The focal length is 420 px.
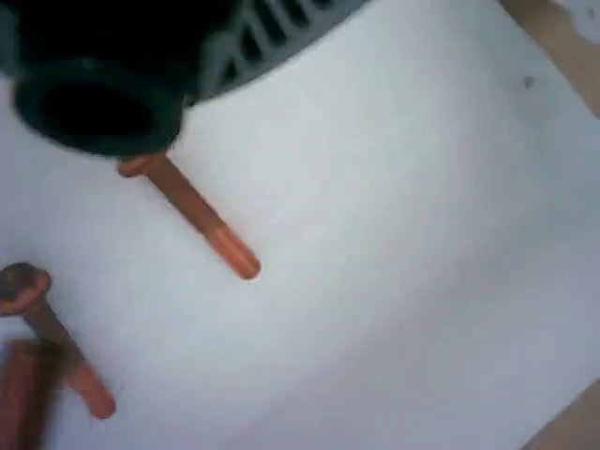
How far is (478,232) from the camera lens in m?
0.258

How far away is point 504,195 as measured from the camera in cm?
25.6

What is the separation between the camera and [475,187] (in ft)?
0.837

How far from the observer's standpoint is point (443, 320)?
25.4 centimetres

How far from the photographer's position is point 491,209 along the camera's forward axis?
0.844 ft

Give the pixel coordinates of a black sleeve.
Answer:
(89, 105)

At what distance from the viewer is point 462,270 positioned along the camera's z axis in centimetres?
25.7
